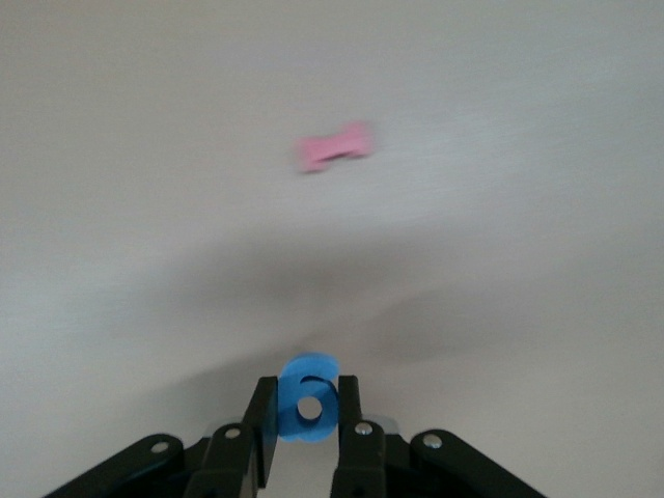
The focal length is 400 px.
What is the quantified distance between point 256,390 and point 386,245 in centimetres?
9.2

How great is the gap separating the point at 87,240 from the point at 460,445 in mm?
196

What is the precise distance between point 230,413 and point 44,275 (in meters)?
0.120

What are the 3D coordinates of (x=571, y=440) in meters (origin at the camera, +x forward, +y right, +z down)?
(0.199, 0.118, 0.095)

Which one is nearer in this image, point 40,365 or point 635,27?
point 635,27

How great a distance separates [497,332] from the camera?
0.198 m

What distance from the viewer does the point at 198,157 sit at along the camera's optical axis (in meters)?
0.199

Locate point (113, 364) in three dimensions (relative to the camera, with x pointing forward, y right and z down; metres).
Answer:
(0.208, -0.115, 0.059)

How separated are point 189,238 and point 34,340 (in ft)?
0.327

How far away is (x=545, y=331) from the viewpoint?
0.646 ft

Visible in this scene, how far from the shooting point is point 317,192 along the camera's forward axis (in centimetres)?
19.8

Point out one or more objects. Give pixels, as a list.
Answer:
- blue digit (308, 397)

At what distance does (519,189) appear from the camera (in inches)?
7.60

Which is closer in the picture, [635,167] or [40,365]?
[635,167]

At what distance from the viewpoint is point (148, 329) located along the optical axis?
20.7 cm

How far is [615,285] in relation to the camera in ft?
0.635

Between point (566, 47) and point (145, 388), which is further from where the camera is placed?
point (145, 388)

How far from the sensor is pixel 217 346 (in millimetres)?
206
